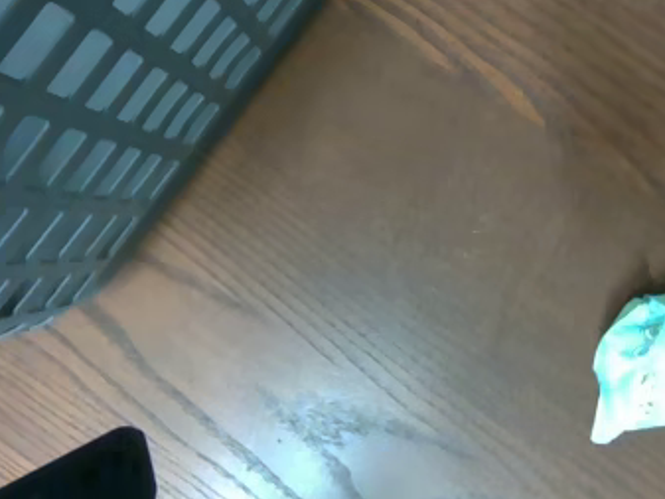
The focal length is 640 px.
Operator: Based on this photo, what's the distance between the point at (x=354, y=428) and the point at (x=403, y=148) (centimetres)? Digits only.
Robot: 16
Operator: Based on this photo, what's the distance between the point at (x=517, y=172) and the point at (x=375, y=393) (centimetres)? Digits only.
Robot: 15
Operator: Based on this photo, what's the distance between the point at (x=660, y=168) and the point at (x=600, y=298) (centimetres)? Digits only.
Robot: 8
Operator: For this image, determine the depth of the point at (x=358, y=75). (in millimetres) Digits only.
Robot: 381
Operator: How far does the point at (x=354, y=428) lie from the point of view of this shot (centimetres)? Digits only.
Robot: 37
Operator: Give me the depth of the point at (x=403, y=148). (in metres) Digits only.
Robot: 0.37
